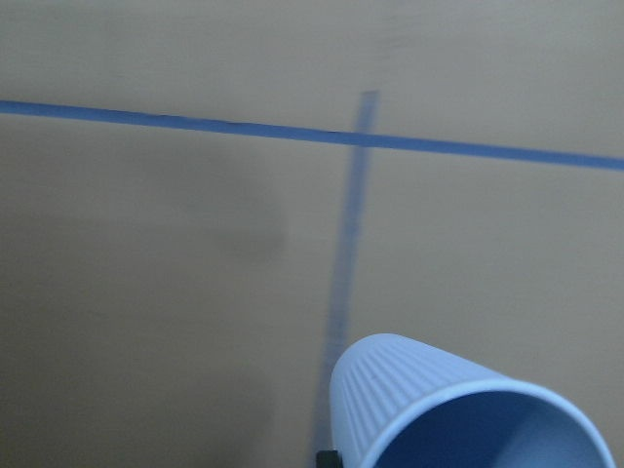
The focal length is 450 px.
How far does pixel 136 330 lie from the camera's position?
0.368m

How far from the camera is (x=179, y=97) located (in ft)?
1.169

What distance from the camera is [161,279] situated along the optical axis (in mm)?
366

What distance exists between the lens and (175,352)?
0.371 m

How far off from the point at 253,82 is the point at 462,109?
0.168m

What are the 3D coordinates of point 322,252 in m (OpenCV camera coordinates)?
(0.008, 0.012, 0.369)

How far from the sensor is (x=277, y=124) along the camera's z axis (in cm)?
36.0

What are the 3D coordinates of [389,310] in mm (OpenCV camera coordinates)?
(64, 61, 374)

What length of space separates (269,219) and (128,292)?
5.06 inches

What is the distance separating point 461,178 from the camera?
369 mm

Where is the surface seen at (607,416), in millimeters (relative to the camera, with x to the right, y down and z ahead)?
(254, 155, 387)

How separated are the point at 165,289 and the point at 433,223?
224 mm

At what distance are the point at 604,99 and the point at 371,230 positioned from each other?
21.8 centimetres

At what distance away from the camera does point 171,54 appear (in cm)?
35.4

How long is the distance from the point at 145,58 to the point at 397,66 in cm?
19.8

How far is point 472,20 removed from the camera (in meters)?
0.360

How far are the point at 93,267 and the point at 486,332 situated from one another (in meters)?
0.326

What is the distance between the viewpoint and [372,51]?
1.177 feet
